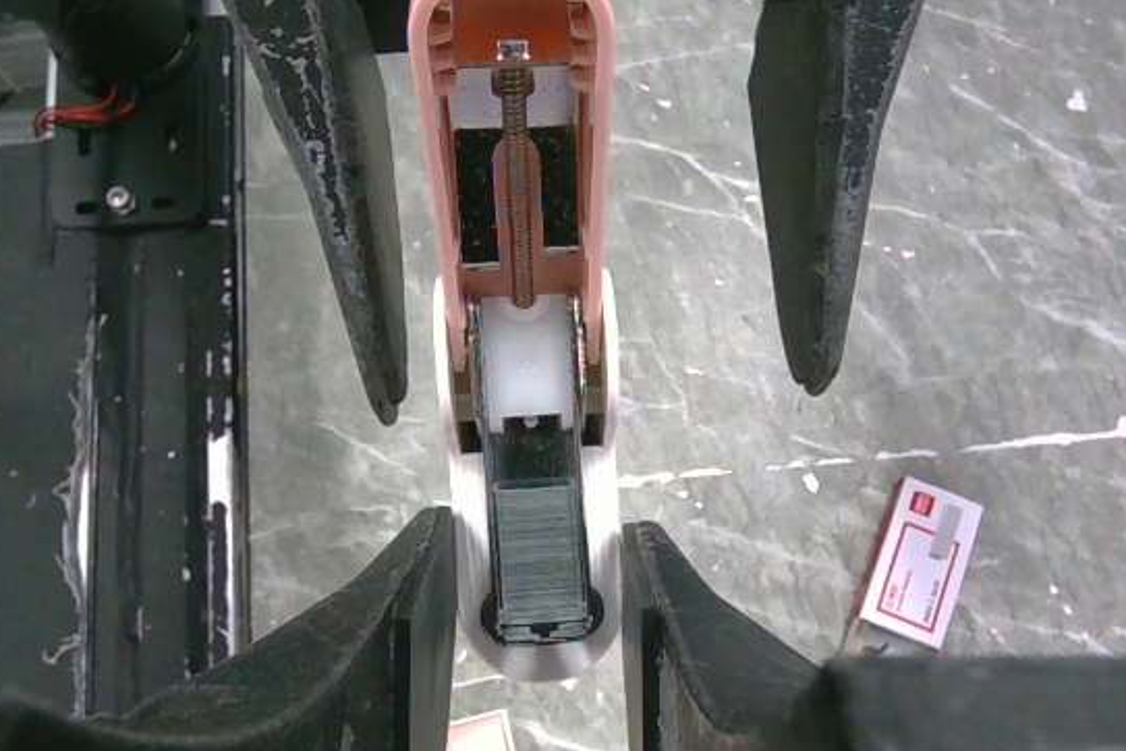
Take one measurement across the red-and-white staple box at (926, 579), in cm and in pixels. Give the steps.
Physical size: about 4.0 cm
Endpoints: (871, 561), (957, 590)
Size in pixels = sqrt((957 - 871)^2 + (590 - 561)^2) = 91 px
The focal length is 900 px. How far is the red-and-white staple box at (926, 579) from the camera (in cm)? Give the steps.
Distance = focal length * physical size / size in pixels = 900 * 4.0 / 91 = 39.6 cm
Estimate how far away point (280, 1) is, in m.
0.120
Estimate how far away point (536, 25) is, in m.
0.100
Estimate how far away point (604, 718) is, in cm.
38.7
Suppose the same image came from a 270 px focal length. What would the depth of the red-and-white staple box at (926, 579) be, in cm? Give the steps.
Distance = focal length * physical size / size in pixels = 270 * 4.0 / 91 = 11.9 cm
